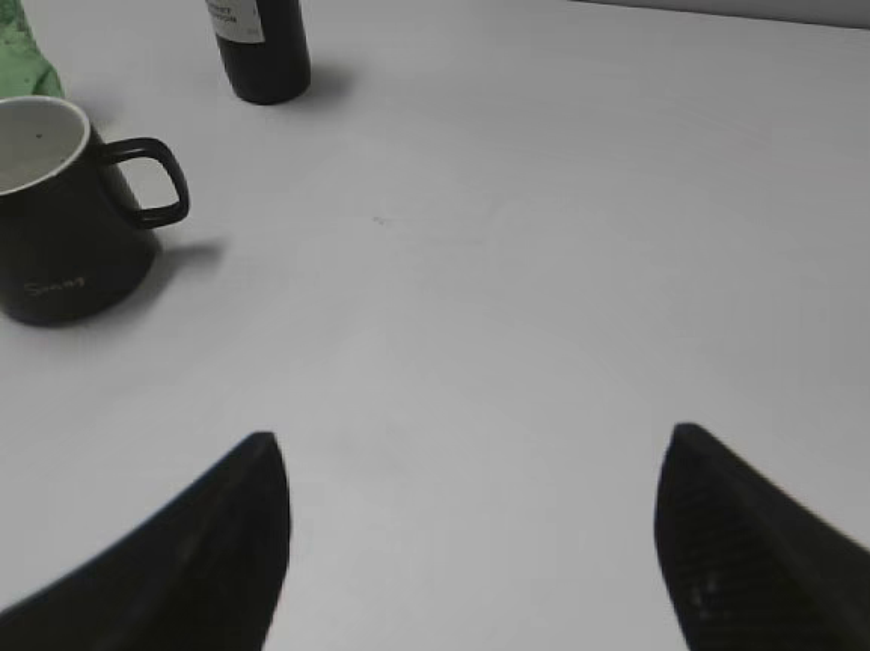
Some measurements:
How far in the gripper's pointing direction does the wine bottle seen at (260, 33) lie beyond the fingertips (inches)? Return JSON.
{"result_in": 16.7}
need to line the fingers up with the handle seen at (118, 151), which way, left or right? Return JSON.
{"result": "left"}
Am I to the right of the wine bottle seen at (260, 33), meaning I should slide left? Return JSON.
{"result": true}
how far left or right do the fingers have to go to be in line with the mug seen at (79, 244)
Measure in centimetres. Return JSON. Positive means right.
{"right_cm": -19.1}
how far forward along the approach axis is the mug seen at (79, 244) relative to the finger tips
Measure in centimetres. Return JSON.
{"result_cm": 25.6}
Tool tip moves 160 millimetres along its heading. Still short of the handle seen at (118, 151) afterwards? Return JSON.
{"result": true}
